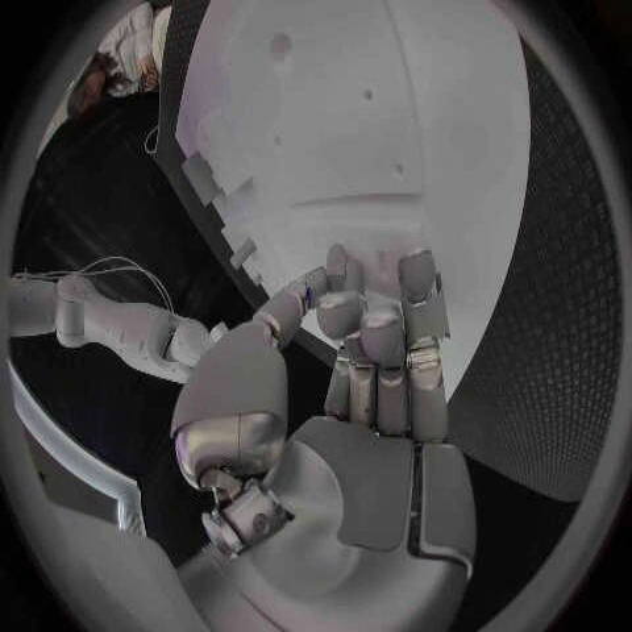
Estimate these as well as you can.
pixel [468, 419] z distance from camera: 0.184 m
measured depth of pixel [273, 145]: 0.108 m
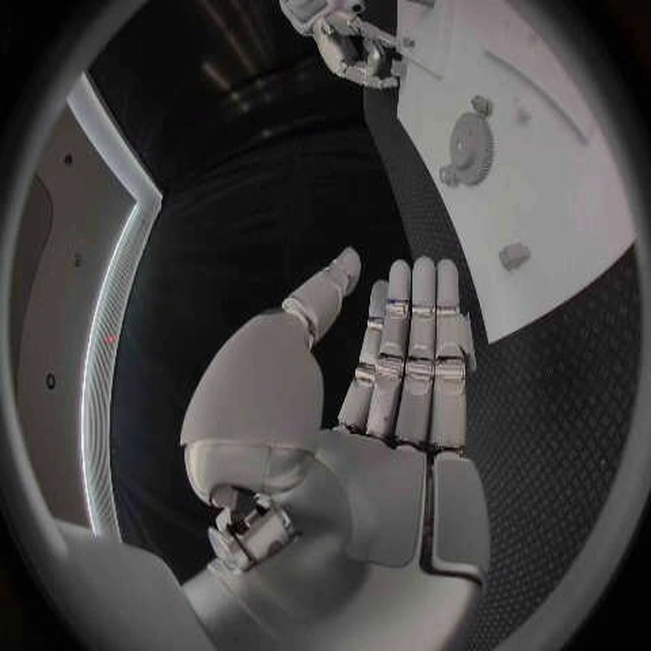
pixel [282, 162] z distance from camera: 1.019 m
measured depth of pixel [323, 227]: 0.753 m
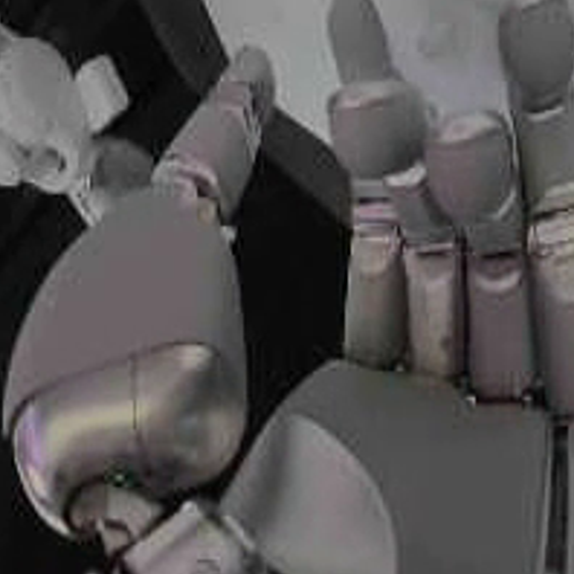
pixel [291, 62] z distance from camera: 0.275 m
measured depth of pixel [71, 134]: 0.302 m
